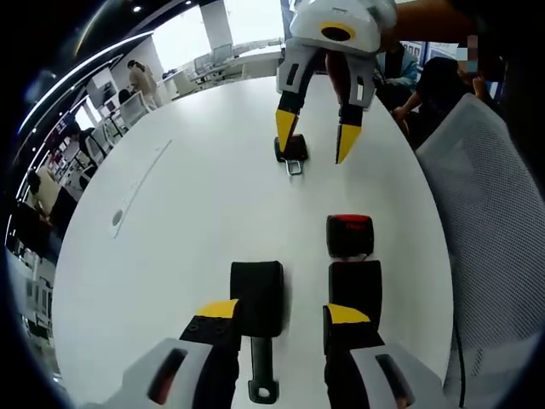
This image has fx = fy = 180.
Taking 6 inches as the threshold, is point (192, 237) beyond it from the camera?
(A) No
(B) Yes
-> (B)
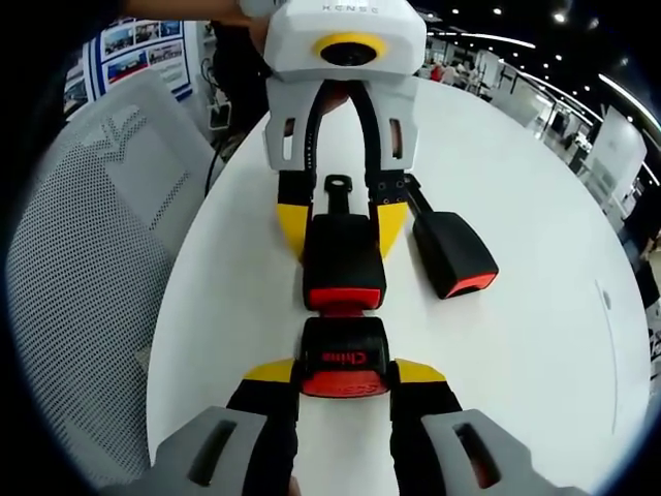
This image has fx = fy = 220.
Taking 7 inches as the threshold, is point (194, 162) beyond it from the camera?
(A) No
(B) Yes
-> (B)
